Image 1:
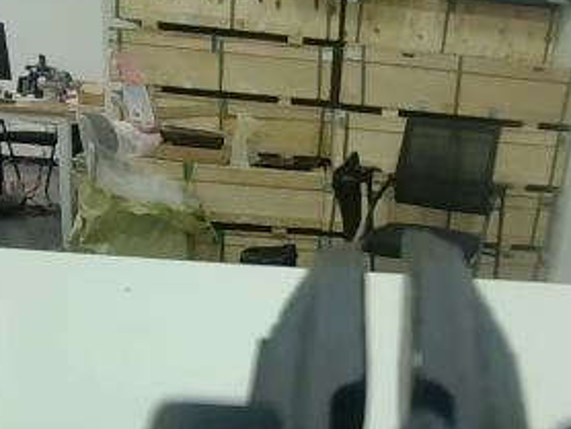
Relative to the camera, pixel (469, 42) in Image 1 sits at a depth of 2.75m.
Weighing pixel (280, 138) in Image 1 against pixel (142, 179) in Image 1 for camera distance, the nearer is pixel (142, 179) in Image 1.
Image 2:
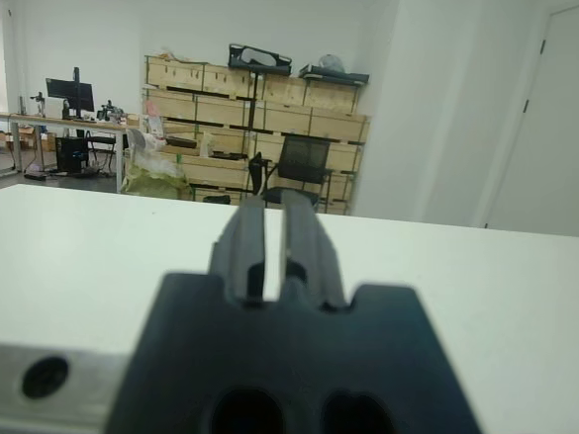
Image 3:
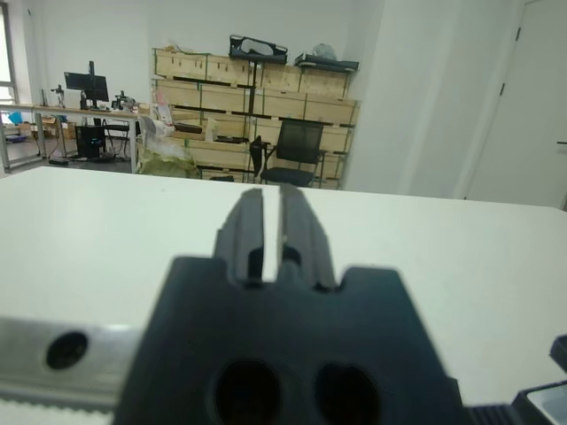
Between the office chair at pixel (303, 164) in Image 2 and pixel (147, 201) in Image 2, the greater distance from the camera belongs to the office chair at pixel (303, 164) in Image 2.
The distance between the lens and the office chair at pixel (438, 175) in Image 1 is 2.52m.
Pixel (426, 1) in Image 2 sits 2.37m from the camera.
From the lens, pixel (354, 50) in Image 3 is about 2.66m away.
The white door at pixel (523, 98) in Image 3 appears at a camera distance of 2.10m.
